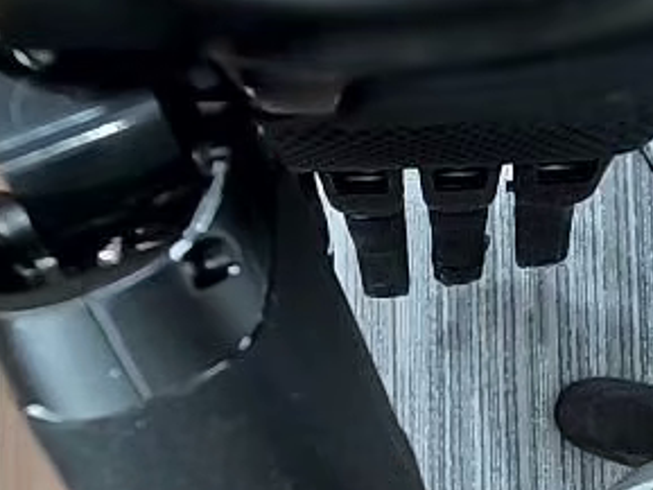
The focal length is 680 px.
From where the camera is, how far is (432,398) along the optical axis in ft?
1.965

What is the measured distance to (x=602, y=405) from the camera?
1.702ft

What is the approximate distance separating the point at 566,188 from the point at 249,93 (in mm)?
77

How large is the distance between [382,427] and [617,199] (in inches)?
21.35

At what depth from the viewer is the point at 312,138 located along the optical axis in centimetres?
7.7

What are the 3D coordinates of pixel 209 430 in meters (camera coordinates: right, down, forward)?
(-0.010, 0.016, 0.060)

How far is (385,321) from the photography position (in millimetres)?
630

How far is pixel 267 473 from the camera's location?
62 mm

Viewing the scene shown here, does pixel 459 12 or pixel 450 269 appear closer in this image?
pixel 459 12

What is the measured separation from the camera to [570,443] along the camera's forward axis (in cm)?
54.1

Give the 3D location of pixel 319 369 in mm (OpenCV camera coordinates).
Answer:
(-1, 12, 66)

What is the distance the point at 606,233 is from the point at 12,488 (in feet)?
1.968

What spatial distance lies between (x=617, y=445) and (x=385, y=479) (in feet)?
1.657

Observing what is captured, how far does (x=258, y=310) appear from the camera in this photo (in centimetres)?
6.2

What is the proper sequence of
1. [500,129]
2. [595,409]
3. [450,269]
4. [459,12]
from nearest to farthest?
1. [459,12]
2. [500,129]
3. [450,269]
4. [595,409]

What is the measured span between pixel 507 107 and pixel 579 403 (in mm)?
521

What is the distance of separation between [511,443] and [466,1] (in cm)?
56.4

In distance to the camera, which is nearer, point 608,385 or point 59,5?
point 59,5

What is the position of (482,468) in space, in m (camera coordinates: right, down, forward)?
(0.134, 0.194, 0.570)

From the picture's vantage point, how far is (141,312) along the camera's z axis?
5.8cm

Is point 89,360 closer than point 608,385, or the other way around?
point 89,360

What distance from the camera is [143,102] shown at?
0.063 m

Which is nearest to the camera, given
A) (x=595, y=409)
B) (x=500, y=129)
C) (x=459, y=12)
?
(x=459, y=12)
